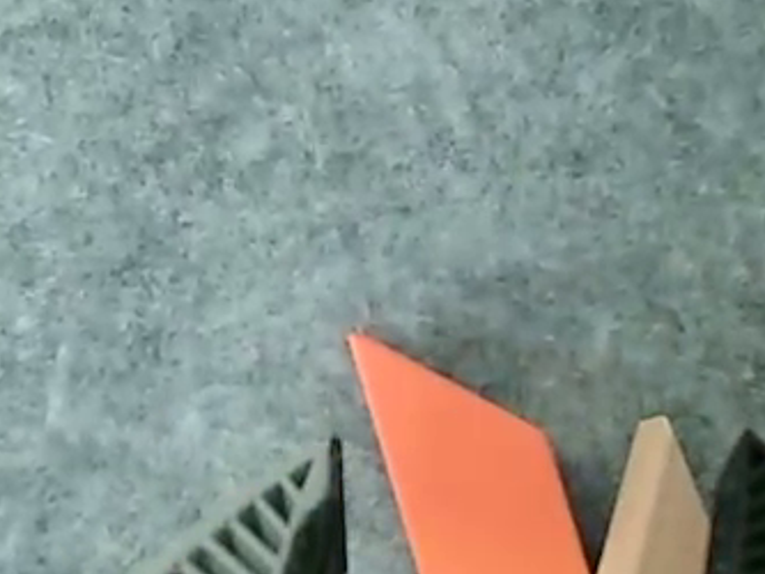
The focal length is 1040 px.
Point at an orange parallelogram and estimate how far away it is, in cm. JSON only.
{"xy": [474, 471], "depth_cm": 15.9}
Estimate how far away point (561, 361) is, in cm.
17.0
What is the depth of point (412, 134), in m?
0.174
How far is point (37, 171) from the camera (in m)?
0.171
